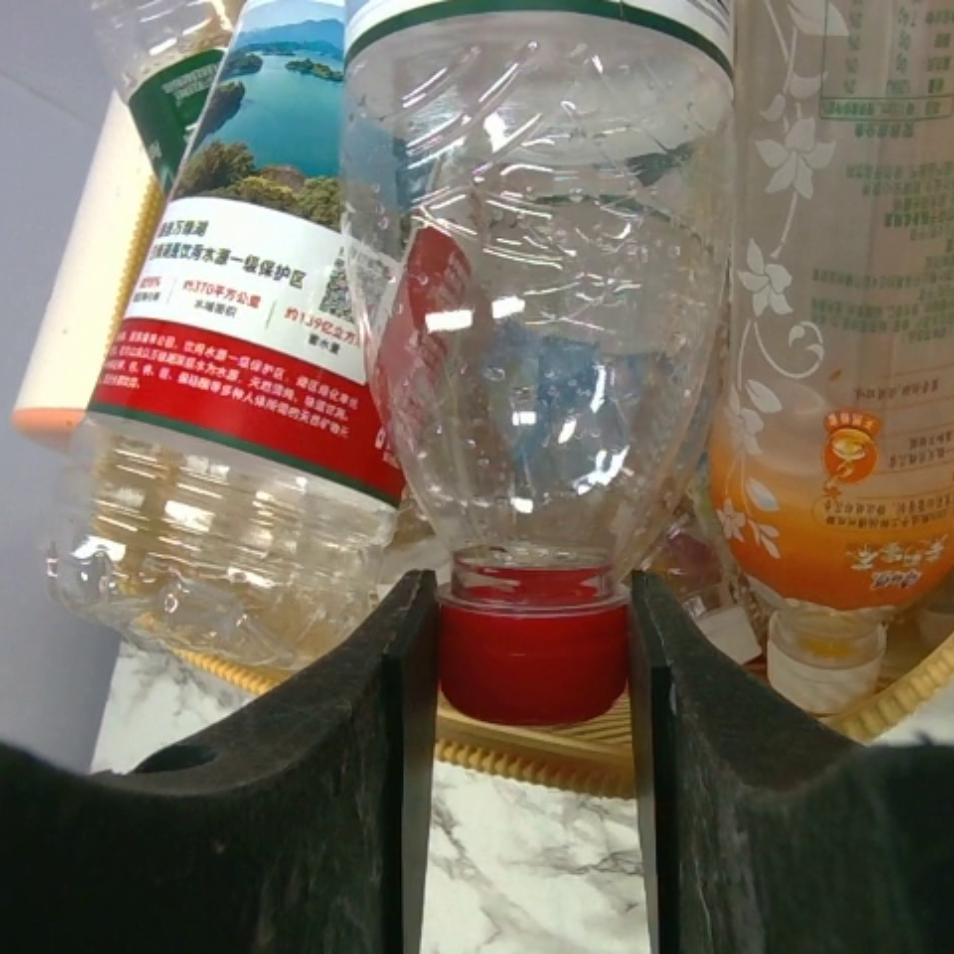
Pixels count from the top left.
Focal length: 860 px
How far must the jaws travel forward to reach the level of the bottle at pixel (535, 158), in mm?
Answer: 32
